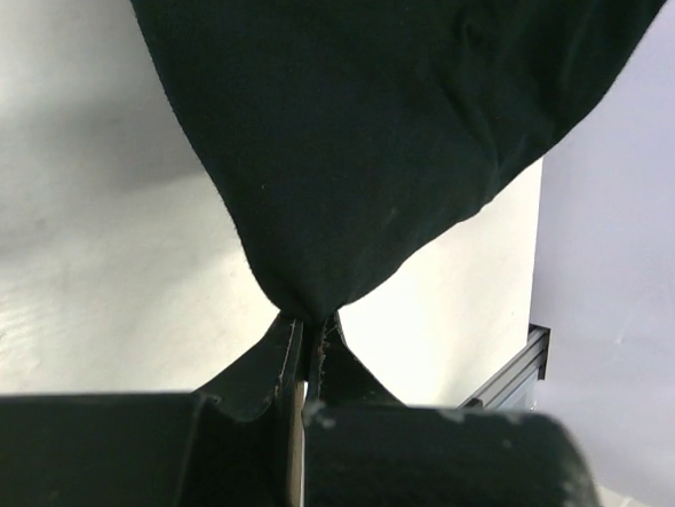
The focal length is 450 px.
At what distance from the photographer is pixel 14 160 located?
0.622 ft

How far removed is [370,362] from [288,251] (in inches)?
11.62

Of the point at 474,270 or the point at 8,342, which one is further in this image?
the point at 474,270

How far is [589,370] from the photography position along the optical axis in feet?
2.231

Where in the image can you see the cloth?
(364, 121)

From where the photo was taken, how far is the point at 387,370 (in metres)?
0.423

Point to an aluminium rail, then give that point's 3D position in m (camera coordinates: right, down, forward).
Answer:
(513,369), at (0.253, 0.166, 0.648)

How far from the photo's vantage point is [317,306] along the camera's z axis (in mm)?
130

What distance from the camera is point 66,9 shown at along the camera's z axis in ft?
0.637

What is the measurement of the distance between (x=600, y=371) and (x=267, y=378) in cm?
72.6

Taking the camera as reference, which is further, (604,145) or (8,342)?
(604,145)

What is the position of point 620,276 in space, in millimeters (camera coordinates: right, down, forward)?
(384, 31, 614)

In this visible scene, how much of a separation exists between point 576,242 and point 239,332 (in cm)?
53.7

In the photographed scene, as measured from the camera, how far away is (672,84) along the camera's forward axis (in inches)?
20.48

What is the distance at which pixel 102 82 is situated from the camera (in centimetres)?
20.9

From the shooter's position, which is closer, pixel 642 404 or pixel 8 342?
pixel 8 342

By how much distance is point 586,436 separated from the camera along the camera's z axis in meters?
0.713

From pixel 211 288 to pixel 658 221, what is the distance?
0.563m

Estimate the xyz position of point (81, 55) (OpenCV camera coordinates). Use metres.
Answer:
(-0.116, -0.090, 0.201)
